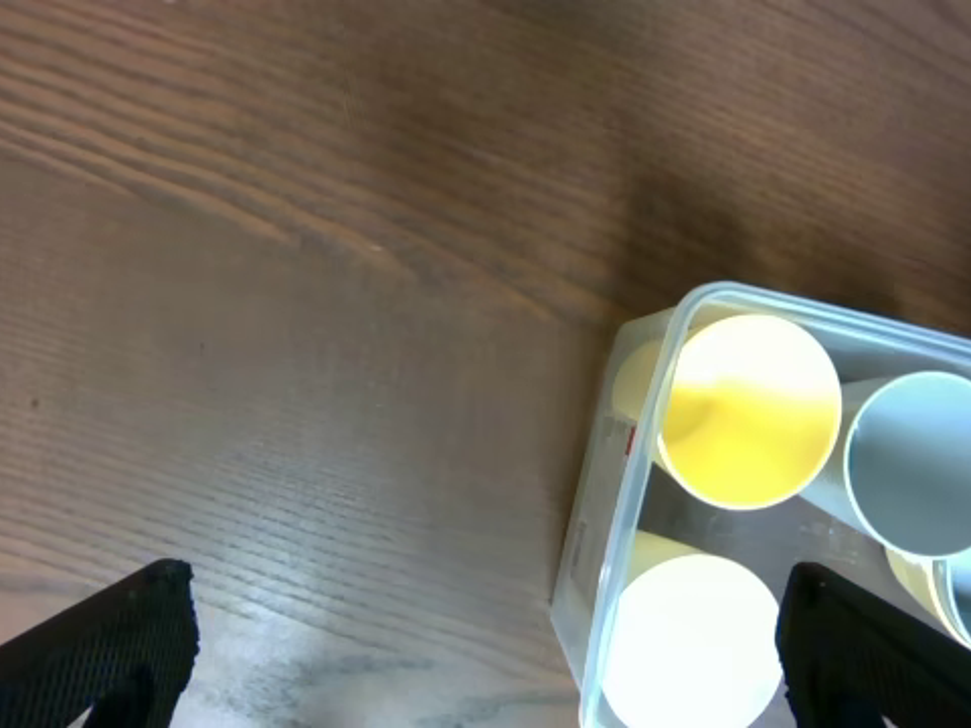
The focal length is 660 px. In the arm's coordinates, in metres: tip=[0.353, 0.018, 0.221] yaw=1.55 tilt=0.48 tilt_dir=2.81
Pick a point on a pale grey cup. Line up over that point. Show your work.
Pale grey cup: at (915, 482)
Where the gripper would land: (403, 431)
Gap right in the image ≈ 0.229 m
Gap up in the image ≈ -0.019 m
Image right, in the arm's axes = (cos(yaw), sin(yaw)) = (cos(1.55), sin(1.55)) = (0.021, 1.000)
Image up, in the arm's axes = (-sin(yaw), cos(yaw)) = (-1.000, 0.021)
Move = gap right × image right + gap up × image up = 0.229 × (0.021, 1.000) + (-0.019) × (-1.000, 0.021) = (0.024, 0.229) m
Goal = tip + move = (0.353, 0.018) + (0.024, 0.229) = (0.377, 0.247) m
Length of the move = √(0.024² + 0.229²) = 0.230 m
Lined up already (within 0.02 m)? 0.230 ≥ 0.02, so no
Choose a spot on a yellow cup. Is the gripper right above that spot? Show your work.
Yellow cup: at (753, 405)
Where the gripper would land: (403, 431)
Gap right in the image ≈ 0.158 m
Gap up in the image ≈ 0.015 m
Image right, in the arm's axes = (cos(yaw), sin(yaw)) = (cos(1.55), sin(1.55)) = (0.021, 1.000)
Image up, in the arm's axes = (-sin(yaw), cos(yaw)) = (-1.000, 0.021)
Move = gap right × image right + gap up × image up = 0.158 × (0.021, 1.000) + 0.015 × (-1.000, 0.021) = (-0.012, 0.158) m
Goal = tip + move = (0.353, 0.018) + (-0.012, 0.158) = (0.341, 0.176) m
Length of the move = √((-0.012)² + 0.158²) = 0.158 m
Lined up (within 0.02 m)? 0.158 ≥ 0.02, so no
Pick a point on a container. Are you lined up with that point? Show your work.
Container: at (785, 534)
Where the gripper would land: (403, 431)
Gap right in the image ≈ 0.204 m
Gap up in the image ≈ -0.058 m
Image right, in the arm's axes = (cos(yaw), sin(yaw)) = (cos(1.55), sin(1.55)) = (0.021, 1.000)
Image up, in the arm's axes = (-sin(yaw), cos(yaw)) = (-1.000, 0.021)
Move = gap right × image right + gap up × image up = 0.204 × (0.021, 1.000) + (-0.058) × (-1.000, 0.021) = (0.062, 0.203) m
Goal = tip + move = (0.353, 0.018) + (0.062, 0.203) = (0.415, 0.221) m
Length of the move = √(0.062² + 0.203²) = 0.212 m
Lined up (within 0.02 m)? 0.212 ≥ 0.02, so no
